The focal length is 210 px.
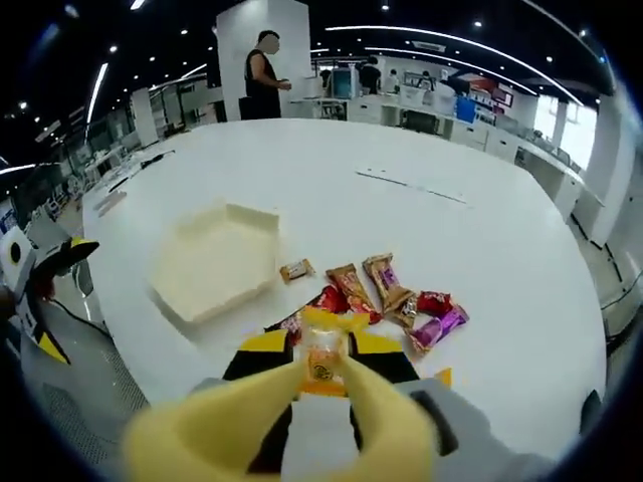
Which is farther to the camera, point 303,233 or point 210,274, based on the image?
point 303,233

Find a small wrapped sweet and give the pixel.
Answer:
[295,269]

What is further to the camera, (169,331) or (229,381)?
(169,331)

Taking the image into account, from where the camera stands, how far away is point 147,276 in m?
0.269

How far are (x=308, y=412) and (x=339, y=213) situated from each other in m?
0.301

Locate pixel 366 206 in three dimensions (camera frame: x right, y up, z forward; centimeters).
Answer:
(8.8, 6.7, 37.6)

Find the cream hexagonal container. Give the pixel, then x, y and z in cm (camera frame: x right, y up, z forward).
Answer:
(216, 263), at (-14.4, -2.9, 28.0)

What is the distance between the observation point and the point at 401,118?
2.567 metres

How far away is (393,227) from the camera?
0.332m

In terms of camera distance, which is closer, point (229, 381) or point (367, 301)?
point (229, 381)

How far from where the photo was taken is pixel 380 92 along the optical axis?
3.525 metres

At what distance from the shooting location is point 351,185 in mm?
437

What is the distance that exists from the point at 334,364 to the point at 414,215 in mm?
317

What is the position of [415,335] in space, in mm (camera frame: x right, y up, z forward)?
(101, -96, 189)

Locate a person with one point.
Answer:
[264, 75]

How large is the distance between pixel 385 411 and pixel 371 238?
0.281 m

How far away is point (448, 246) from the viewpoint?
0.964 feet

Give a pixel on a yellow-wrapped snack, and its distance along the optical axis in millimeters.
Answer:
(322, 353), 117 millimeters

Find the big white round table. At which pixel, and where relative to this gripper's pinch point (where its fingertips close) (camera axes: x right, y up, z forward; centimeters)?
(482,211), offset (35.5, 12.6, 23.6)

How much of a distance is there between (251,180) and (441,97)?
2242mm

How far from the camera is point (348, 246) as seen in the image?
1.000 ft

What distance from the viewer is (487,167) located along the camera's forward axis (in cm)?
57.0
